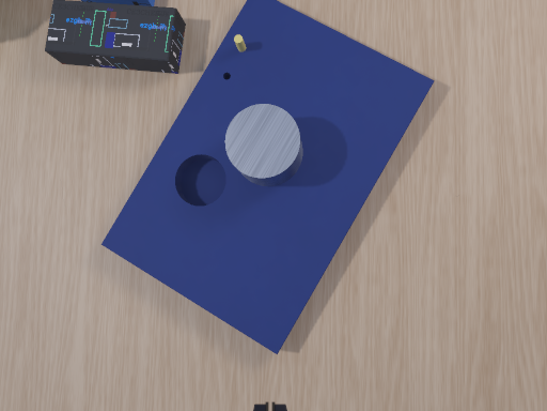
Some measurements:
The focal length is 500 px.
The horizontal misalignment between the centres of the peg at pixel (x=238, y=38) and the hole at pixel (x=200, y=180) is 10 cm.
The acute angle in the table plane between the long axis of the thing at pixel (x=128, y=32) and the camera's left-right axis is 7 degrees.
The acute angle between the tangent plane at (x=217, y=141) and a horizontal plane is 0 degrees.
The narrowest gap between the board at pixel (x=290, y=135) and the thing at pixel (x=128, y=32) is 2 cm.
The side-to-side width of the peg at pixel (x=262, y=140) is 5 cm.
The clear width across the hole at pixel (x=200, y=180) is 4 cm.
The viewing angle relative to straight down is 9 degrees.
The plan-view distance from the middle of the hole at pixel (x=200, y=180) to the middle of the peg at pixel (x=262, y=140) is 5 cm.
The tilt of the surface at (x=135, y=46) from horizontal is 0 degrees.
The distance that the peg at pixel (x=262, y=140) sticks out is 3 cm.
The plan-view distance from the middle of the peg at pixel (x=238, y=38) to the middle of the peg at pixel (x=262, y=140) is 8 cm.
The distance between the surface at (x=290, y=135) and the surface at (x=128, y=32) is 14 cm.
